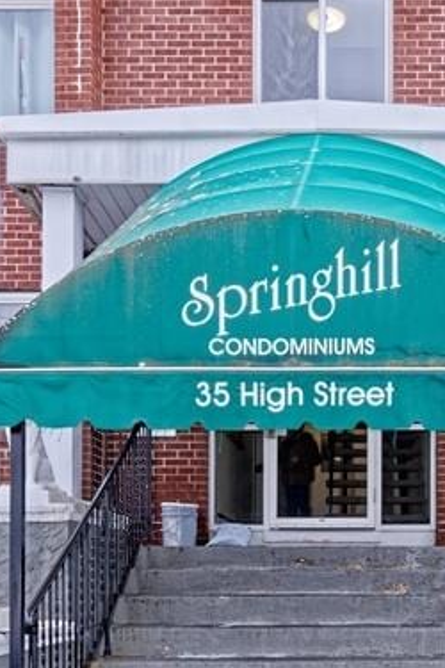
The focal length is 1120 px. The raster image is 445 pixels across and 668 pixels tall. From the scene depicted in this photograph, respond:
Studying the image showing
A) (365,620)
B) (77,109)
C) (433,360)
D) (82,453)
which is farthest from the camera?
(77,109)

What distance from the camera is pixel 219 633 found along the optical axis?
719cm

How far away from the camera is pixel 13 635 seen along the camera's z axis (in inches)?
220

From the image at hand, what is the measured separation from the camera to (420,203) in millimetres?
5619

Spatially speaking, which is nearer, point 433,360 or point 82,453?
point 433,360

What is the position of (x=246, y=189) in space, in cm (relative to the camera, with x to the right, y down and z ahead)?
(13, -74, 584)

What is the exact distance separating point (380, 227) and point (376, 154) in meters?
1.44

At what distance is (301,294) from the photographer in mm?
5212

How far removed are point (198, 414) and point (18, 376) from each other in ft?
2.78

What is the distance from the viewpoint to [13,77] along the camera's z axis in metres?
11.3

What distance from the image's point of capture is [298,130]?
24.5 feet

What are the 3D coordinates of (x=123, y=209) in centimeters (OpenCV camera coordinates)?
(-71, -90, 833)

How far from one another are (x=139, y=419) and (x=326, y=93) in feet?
21.4

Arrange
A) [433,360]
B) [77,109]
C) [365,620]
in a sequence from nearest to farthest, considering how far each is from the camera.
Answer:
1. [433,360]
2. [365,620]
3. [77,109]

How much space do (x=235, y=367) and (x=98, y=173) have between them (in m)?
2.99

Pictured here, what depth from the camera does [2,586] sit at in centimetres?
705

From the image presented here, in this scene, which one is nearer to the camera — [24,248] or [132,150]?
[132,150]

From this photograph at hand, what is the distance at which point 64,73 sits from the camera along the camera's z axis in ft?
35.2

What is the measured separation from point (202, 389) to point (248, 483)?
19.4 ft

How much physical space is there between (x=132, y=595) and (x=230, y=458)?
318 centimetres

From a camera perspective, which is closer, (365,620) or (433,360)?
(433,360)

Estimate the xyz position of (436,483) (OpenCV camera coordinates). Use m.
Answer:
(1.99, 1.39, 10.24)

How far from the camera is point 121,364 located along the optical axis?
17.0 feet
